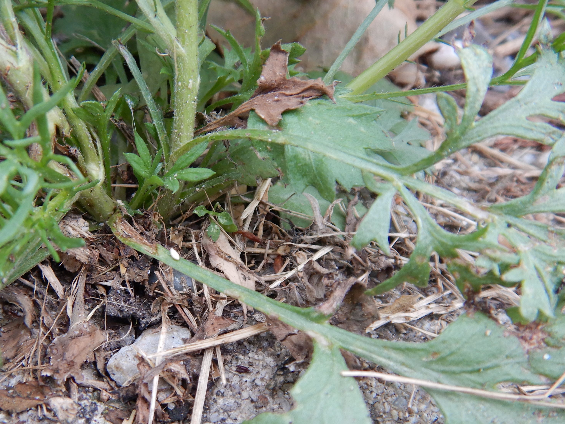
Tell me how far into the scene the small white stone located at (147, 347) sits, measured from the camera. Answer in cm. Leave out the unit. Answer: 8.2
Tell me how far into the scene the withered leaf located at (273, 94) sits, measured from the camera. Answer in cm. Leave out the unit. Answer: 7.9
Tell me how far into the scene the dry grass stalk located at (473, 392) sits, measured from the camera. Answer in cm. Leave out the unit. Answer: 7.0
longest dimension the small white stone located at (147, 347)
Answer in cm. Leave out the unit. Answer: 1.2
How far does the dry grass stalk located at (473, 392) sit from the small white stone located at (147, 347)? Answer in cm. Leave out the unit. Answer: 4.1
